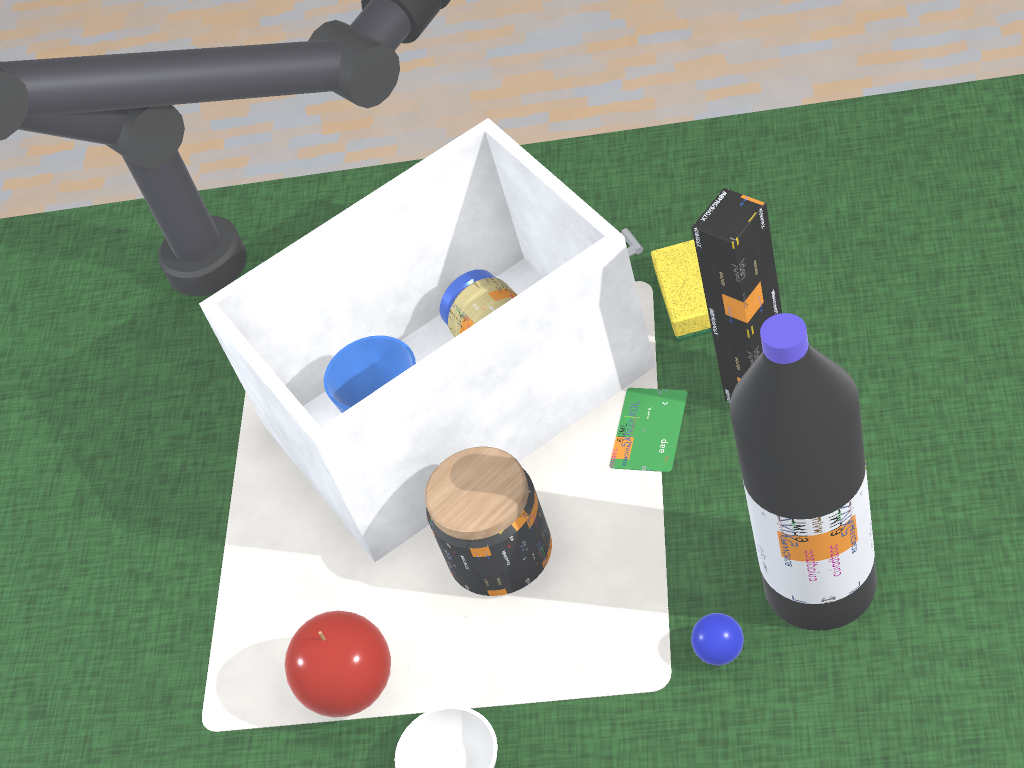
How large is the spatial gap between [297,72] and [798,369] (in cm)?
65.1

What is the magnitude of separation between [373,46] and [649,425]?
1.439 feet

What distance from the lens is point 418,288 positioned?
63.67 inches

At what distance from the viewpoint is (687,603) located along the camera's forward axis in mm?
1412

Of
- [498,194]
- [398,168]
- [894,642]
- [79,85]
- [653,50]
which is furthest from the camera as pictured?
[653,50]

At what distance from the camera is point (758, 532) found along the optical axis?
1.307 meters

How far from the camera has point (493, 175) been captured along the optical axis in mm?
1587

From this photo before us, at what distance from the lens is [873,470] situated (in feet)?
4.764

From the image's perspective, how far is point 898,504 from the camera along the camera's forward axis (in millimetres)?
1427

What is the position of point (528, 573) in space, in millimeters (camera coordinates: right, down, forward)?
(13, 153, 1437)

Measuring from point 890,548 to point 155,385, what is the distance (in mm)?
704

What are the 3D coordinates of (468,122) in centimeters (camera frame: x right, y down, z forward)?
(-7.8, -47.1, 321.1)

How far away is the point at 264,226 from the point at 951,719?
2.777 ft

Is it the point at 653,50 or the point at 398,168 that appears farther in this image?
the point at 653,50

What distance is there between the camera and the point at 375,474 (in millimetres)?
1432

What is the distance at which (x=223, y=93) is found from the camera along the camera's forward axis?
1.588 m

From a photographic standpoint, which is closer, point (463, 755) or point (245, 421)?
point (463, 755)
